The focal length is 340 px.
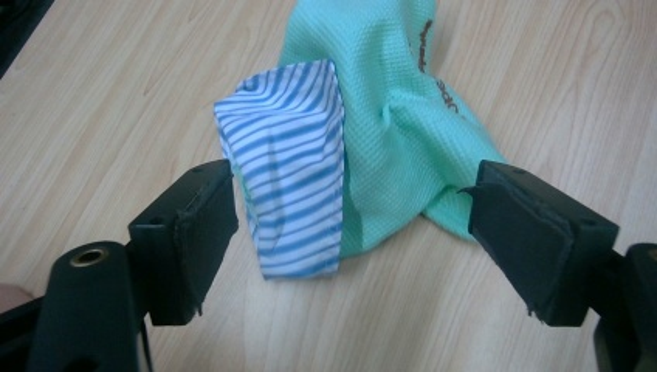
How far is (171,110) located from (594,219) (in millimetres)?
277

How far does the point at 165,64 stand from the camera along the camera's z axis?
0.934 ft

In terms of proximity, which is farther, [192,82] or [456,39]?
[192,82]

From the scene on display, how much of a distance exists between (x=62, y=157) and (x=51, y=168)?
13 mm

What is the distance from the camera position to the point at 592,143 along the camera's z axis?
18.5 cm

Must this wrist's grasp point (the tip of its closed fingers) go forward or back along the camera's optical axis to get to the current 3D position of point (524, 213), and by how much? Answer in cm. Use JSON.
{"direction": "back", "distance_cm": 3.1}

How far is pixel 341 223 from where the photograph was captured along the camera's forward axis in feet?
0.563

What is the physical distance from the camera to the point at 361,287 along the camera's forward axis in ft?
0.630

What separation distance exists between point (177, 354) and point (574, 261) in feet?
0.721

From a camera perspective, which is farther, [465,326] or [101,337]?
[465,326]

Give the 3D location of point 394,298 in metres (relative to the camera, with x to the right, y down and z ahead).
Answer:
(0.036, 0.062, 0.186)

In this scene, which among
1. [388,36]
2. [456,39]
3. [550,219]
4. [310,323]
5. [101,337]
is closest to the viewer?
[101,337]

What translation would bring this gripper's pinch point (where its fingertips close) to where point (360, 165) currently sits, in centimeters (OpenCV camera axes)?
(0.6, -1.2, 5.6)

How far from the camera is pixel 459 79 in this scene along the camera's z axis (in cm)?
21.6

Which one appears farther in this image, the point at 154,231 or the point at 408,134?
the point at 408,134

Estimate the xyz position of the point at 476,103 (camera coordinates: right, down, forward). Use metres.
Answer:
(0.092, -0.052, 0.209)

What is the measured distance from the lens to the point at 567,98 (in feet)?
0.644

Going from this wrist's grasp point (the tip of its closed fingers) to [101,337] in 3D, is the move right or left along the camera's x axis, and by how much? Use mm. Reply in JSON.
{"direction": "left", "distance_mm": 45}

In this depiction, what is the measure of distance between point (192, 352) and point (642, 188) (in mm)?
268

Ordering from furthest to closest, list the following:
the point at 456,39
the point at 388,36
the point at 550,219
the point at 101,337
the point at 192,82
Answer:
the point at 192,82 → the point at 456,39 → the point at 388,36 → the point at 550,219 → the point at 101,337

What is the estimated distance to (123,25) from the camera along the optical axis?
0.312 metres

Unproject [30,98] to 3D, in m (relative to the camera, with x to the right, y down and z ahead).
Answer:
(-0.282, -0.083, 0.315)

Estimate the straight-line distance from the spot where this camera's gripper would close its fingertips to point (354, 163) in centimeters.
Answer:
5.8

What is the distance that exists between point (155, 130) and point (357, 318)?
0.208 metres

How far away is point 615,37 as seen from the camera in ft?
0.655

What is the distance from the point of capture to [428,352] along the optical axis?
0.175 meters
